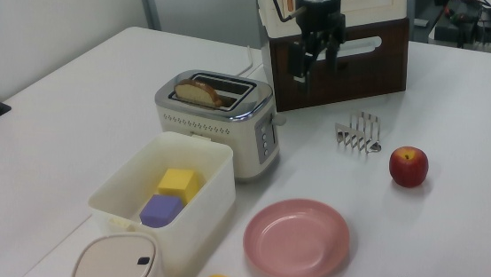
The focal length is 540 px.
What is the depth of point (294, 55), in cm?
88.0
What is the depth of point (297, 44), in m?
0.86
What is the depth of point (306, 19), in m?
0.87
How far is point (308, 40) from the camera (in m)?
0.88
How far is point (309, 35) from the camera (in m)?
0.88
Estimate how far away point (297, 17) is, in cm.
88.4
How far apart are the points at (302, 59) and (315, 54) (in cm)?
3.2
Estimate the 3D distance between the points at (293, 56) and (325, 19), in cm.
7.8
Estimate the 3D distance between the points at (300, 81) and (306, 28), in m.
0.09
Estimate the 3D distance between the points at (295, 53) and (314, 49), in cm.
4.2
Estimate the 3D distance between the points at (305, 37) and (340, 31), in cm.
10.0
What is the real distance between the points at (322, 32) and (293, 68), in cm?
7.8
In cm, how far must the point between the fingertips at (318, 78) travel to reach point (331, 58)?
4.7
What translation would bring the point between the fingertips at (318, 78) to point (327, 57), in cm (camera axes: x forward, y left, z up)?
2.0, -1.8, 3.9
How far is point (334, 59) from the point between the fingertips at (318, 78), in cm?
4.8
